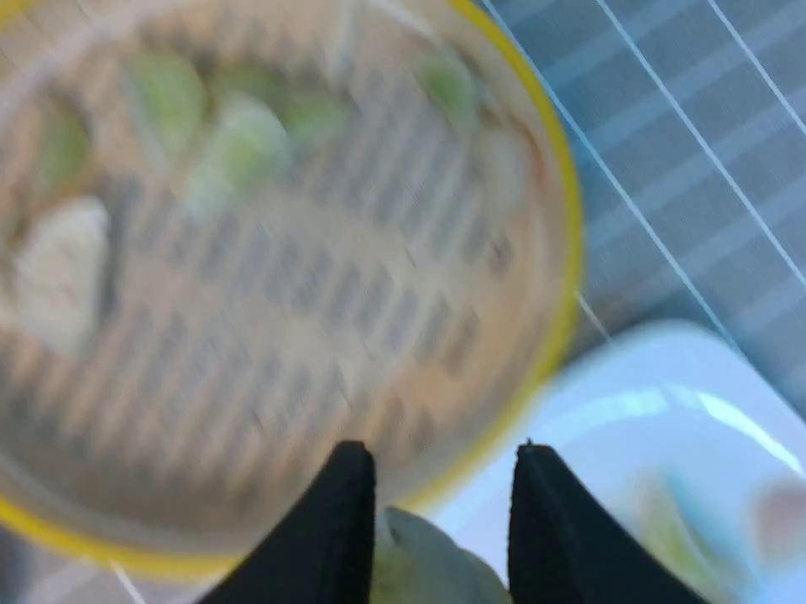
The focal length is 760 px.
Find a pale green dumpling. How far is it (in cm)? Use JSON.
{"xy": [165, 86], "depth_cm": 29.1}
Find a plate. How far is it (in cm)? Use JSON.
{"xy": [662, 405], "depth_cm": 34.3}
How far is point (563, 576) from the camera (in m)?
0.081
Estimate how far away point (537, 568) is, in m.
0.095
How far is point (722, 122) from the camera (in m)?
0.366
